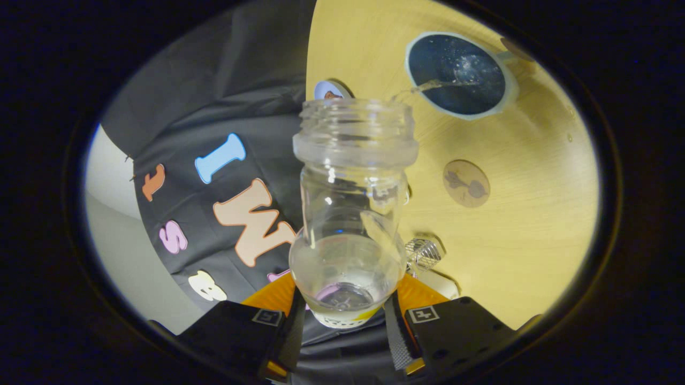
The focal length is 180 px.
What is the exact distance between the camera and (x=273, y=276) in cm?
71.4

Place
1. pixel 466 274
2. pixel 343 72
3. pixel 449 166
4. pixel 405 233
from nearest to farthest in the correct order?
pixel 449 166
pixel 343 72
pixel 466 274
pixel 405 233

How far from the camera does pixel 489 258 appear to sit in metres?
0.239

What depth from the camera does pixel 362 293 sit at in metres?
0.077

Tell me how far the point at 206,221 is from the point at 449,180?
98.2 centimetres

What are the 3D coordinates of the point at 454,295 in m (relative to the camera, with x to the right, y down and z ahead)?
(0.311, 0.320, 0.362)

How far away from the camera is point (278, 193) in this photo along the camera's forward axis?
2.396ft

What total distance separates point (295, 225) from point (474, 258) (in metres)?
0.678

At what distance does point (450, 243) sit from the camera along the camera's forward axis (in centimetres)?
34.3

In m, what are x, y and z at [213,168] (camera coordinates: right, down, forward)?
(-0.670, -0.180, 0.678)

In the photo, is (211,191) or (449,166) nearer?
(449,166)

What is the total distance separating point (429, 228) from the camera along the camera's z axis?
0.393 m

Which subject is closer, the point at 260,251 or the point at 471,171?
the point at 471,171

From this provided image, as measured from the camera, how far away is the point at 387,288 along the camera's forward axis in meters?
0.081

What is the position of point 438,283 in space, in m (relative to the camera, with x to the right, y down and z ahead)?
(0.255, 0.271, 0.390)

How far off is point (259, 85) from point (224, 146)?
441 mm

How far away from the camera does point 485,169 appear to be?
186 millimetres

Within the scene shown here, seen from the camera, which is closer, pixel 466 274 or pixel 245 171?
pixel 466 274

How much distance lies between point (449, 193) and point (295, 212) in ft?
2.043

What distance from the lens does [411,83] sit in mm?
194

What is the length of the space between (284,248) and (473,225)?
726 mm

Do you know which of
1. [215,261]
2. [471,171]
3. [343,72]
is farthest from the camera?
[215,261]

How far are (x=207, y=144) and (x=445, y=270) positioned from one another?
3.945ft
